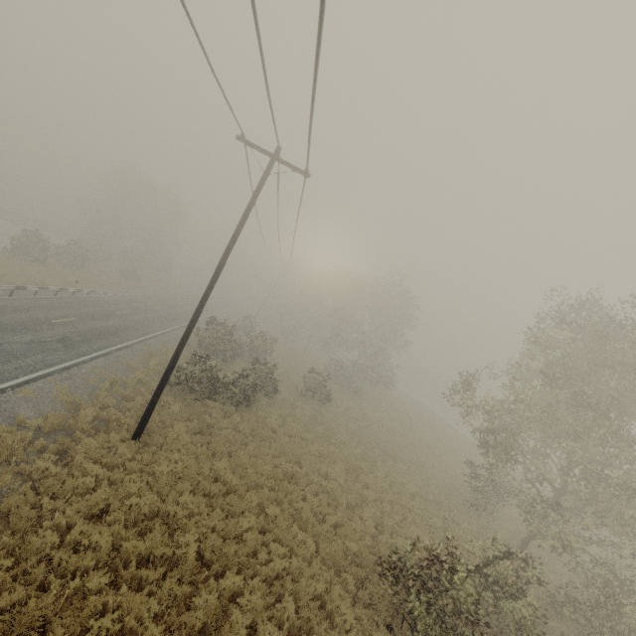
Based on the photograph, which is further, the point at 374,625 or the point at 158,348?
the point at 158,348

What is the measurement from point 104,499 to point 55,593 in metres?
2.71

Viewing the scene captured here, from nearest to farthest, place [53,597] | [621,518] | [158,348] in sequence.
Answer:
[53,597] → [621,518] → [158,348]

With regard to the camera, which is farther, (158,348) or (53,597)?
(158,348)

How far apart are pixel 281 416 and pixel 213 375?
16.9ft

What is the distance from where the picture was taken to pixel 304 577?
8820 mm

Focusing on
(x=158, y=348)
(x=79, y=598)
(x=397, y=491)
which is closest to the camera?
(x=79, y=598)

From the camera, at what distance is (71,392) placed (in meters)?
13.3

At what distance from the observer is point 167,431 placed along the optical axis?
13227 millimetres

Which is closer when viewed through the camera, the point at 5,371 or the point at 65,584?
the point at 65,584

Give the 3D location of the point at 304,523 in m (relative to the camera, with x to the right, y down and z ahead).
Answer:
(-0.49, 7.55, 11.70)

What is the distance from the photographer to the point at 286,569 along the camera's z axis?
9.66m

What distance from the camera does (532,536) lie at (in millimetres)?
16062

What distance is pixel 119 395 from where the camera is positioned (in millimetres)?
14727

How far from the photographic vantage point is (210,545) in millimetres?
8773

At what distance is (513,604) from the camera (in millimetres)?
9625

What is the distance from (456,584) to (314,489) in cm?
644

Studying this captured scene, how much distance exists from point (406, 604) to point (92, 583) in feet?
26.3

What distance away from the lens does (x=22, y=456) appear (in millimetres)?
9023

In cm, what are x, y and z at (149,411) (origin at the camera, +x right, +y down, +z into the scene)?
(-635, 354, 1199)

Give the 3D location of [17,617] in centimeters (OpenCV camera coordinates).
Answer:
(-544, 542, 575)
